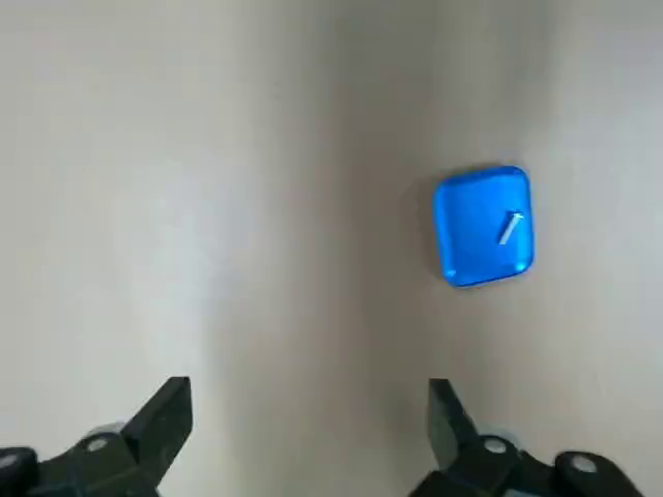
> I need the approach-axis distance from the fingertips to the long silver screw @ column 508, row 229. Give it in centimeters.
Around 22.0 centimeters forward.
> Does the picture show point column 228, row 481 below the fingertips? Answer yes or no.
Yes.
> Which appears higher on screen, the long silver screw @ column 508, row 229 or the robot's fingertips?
In the image, the long silver screw @ column 508, row 229 appears higher than the robot's fingertips.
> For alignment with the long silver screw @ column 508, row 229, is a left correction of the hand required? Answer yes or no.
No
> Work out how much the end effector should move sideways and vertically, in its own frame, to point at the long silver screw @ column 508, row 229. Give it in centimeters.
It's 16.4 centimeters right and 4.6 centimeters up in the gripper's frame.
